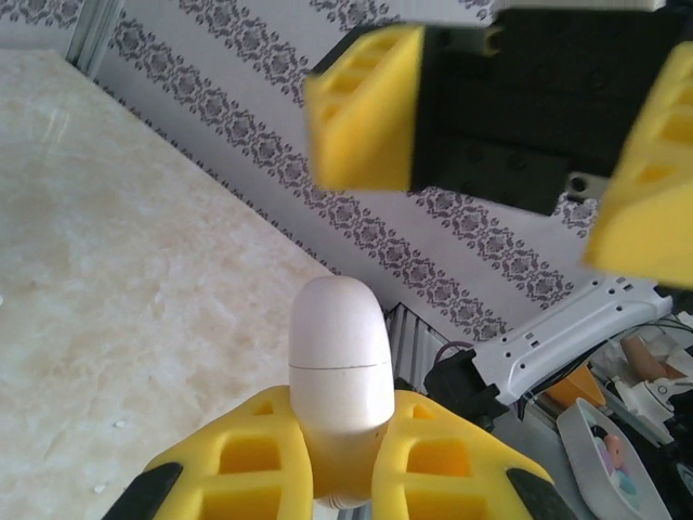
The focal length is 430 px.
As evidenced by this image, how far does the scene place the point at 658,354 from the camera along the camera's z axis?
1.295 m

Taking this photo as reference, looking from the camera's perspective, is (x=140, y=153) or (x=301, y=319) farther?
(x=140, y=153)

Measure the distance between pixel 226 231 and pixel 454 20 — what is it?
0.458 m

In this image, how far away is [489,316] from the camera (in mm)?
799

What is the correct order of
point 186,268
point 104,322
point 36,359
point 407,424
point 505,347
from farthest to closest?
point 186,268 > point 505,347 > point 104,322 > point 36,359 > point 407,424

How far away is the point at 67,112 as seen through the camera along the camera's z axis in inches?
23.55

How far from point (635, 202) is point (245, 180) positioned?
76.5 centimetres

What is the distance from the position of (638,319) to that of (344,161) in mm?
414

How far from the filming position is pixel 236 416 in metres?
0.077

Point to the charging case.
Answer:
[339, 347]

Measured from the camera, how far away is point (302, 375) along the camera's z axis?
79 mm

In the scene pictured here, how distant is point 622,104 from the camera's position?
0.430 ft

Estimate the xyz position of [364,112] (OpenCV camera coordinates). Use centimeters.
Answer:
(0.7, -4.4, 12.3)

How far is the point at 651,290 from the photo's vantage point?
401 millimetres

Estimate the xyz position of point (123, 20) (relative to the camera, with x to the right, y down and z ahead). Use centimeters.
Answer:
(-36.9, -41.7, 72.2)

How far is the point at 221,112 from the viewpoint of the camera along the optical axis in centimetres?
75.1

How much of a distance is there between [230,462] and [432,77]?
0.462ft
